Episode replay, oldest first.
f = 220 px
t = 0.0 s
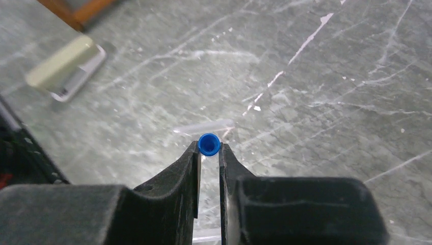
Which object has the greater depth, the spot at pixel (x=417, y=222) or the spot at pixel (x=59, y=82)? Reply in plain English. That would be the spot at pixel (x=59, y=82).
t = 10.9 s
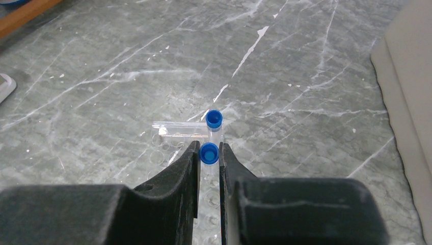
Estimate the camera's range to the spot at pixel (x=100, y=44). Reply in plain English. It's about 30.9cm away.
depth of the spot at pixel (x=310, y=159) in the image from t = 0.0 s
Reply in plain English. Looks like 27.5cm.
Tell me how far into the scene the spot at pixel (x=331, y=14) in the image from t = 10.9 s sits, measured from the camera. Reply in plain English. Around 32.6cm.
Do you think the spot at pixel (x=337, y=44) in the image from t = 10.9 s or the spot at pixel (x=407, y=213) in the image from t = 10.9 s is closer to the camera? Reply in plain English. The closer one is the spot at pixel (x=407, y=213) in the image from t = 10.9 s.
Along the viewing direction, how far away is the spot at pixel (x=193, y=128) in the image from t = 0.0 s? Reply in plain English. Roughly 30.6cm.
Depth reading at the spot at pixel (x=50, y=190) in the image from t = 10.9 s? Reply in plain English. Estimated at 3.4cm.
